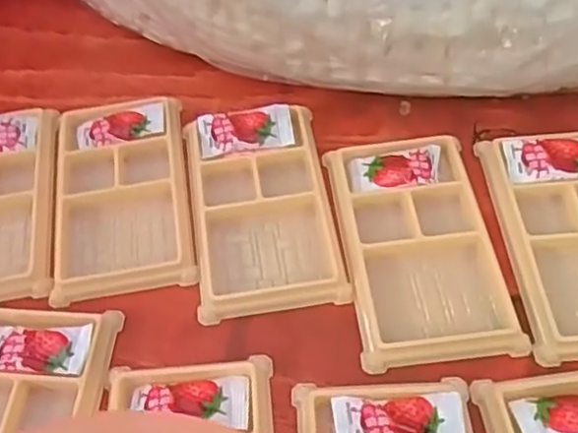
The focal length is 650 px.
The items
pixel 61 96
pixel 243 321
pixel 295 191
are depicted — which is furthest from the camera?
pixel 61 96

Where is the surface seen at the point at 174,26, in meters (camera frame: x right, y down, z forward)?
(-0.071, -0.118, 0.404)

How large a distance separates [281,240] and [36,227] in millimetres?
138

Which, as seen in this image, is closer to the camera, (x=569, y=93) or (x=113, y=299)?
(x=113, y=299)

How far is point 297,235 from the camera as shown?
36.7cm

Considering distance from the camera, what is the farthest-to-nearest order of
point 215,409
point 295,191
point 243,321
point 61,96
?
point 61,96, point 295,191, point 243,321, point 215,409

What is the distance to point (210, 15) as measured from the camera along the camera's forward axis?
383 millimetres

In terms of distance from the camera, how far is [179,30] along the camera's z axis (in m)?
0.404

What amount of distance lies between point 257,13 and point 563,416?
0.257 meters

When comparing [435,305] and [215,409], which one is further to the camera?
[435,305]

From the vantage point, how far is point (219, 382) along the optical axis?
0.311 metres

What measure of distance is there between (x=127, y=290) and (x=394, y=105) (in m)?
0.201

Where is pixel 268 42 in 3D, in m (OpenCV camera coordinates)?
(-0.012, -0.103, 0.387)

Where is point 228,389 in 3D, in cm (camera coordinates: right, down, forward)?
(-2.8, 8.2, 30.9)

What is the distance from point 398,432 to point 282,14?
0.744 feet

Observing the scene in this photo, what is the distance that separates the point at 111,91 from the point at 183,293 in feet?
0.531

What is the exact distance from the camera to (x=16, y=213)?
369 mm

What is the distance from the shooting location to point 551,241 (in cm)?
34.9

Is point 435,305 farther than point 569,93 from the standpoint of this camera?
No

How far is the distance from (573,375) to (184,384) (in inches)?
7.15

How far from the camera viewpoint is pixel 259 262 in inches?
14.10

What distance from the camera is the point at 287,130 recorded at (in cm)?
39.5

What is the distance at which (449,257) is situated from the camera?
0.354m
